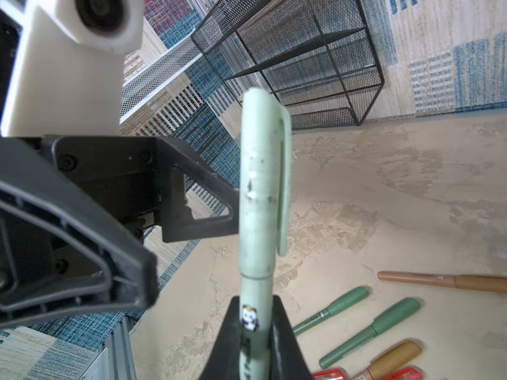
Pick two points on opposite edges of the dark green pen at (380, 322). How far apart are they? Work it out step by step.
Actual size ≈ 13.7 cm
Edges: (319, 362), (416, 300)
Size in the image = √((416 - 319)² + (362 - 300)²) = 115 px
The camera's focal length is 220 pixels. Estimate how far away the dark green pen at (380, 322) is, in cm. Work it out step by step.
Distance from the camera = focal length · actual size / size in the image = 220 · 13.7 / 115 = 26.2 cm
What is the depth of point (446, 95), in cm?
42.2
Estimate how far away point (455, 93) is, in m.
0.41
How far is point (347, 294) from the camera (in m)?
0.30
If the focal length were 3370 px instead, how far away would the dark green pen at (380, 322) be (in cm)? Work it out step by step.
Distance from the camera = focal length · actual size / size in the image = 3370 · 13.7 / 115 = 401.5 cm
